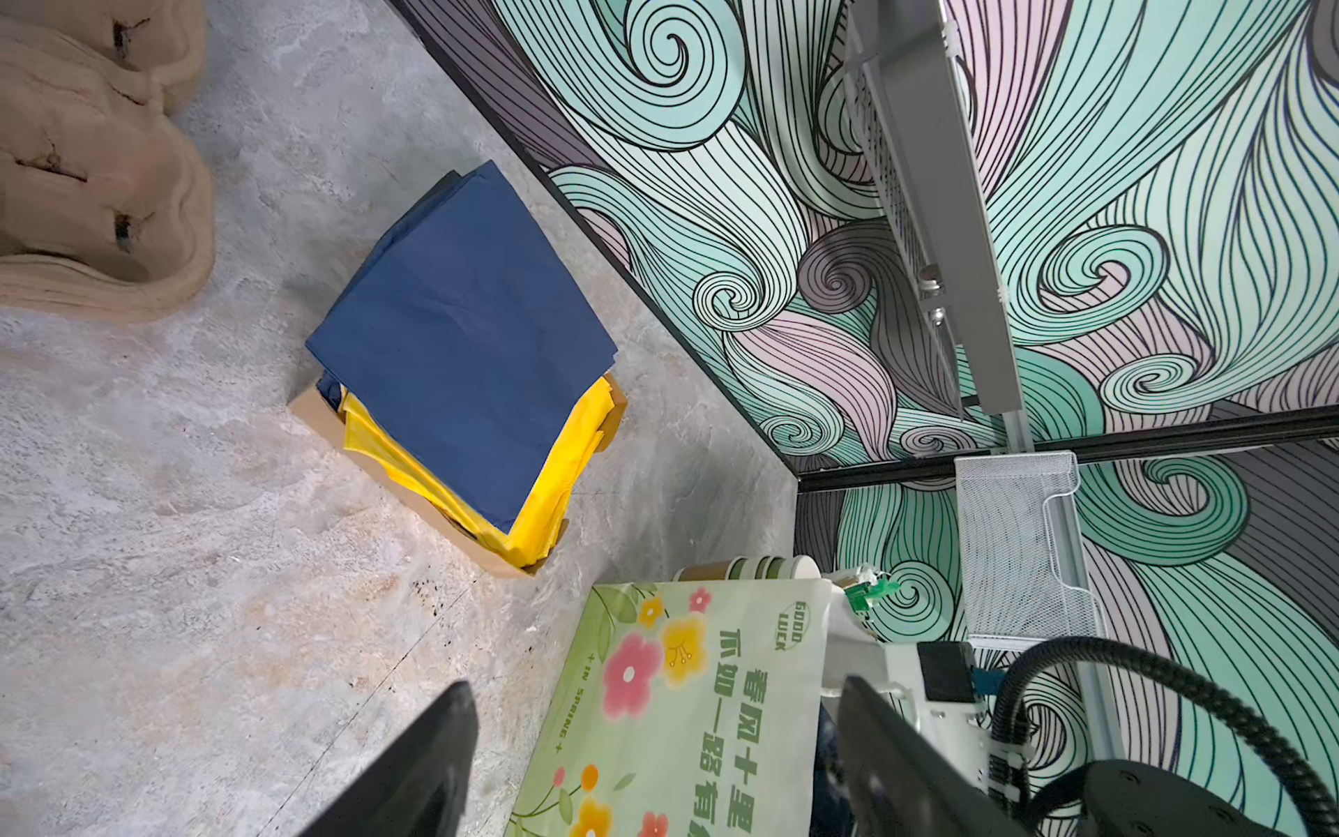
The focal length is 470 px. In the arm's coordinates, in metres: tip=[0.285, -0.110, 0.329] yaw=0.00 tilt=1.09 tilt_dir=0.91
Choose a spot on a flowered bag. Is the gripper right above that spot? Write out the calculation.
Flowered bag: pixel (681, 725)
Going straight down, the gripper lands at: (253, 630)
Error right in the picture ≈ 0.231 m
Error up in the picture ≈ -0.067 m
Picture right, in the arm's axes = (cos(yaw), sin(yaw)) = (cos(0.00), sin(0.00)) = (1.000, 0.000)
Picture up, in the arm's axes = (-sin(yaw), cos(yaw)) = (0.000, 1.000)
Move = error right * picture right + error up * picture up = 0.231 * (1.000, 0.000) + (-0.067) * (0.000, 1.000) = (0.231, -0.067) m
Target = tip + move = (0.285, -0.110) + (0.231, -0.067) = (0.516, -0.177) m
Distance to move = sqrt(0.231^2 + (-0.067)^2) = 0.241 m
Lined up (within 0.02 m)? 0.241 >= 0.02, so no
